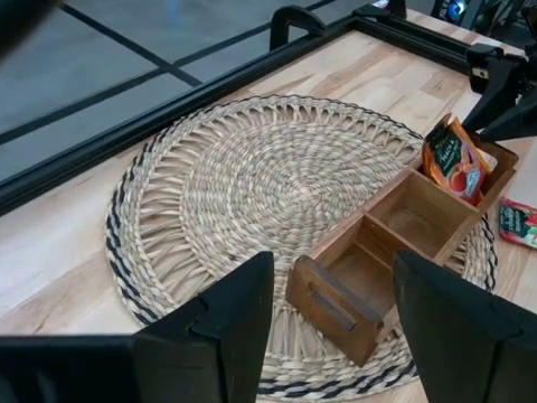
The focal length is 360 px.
From this vantage point, how far off is the orange tea sachet near (455,167)? Tell me briefly. -> Depth: 339 mm.
Say how far the tool tip is from the red strawberry sachet near (536,228). Tell me briefly. -> Something like 353 mm.
Compared with the jaws, is the orange tea sachet near (455,167) on the left or the right? Tell me briefly. -> Right, judging by the image.
